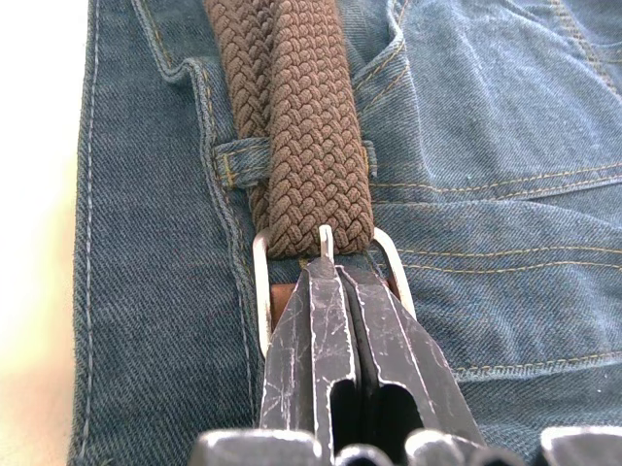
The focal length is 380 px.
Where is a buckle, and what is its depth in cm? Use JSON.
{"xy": [261, 282], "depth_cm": 9.9}
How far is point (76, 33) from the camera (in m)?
0.131
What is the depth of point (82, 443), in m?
0.083
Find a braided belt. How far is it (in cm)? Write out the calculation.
Pixel: (307, 146)
Edges: (238, 135), (355, 109)
Apparent span = sqrt((355 - 238)^2 + (135 - 109)^2) = 120 px
Physical span ≈ 3.6 cm
Distance from the camera = focal length * physical span / apparent span = 380 * 3.6 / 120 = 11.4 cm
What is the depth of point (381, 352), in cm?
6.3
